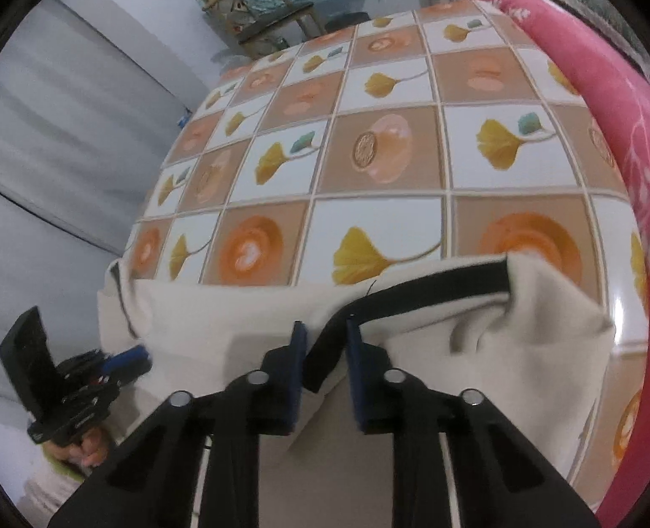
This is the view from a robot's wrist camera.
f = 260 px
Question: The surface at <351, 352> or the surface at <274, 306>: which one is nearer the camera?
Answer: The surface at <351, 352>

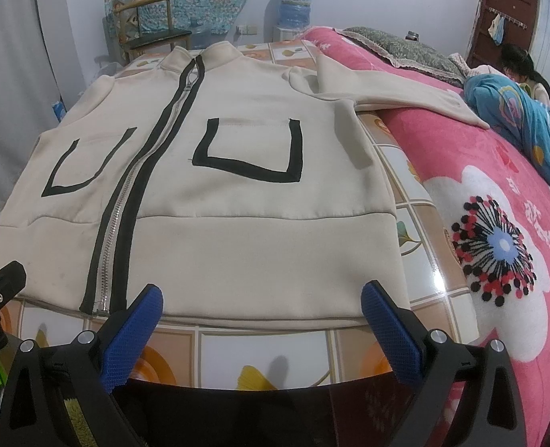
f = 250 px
Question: The surface at <256, 321> or the surface at <361, 36>: which one is nearer the camera?
Answer: The surface at <256, 321>

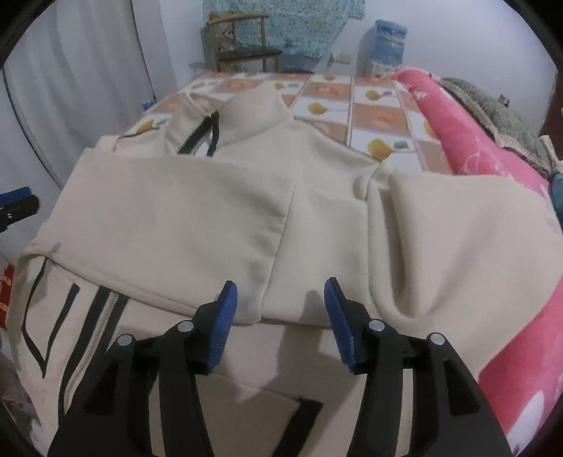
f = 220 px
Question: The surface at <328, 68> or the surface at <196, 312>: which one is nearer the camera?
Answer: The surface at <196, 312>

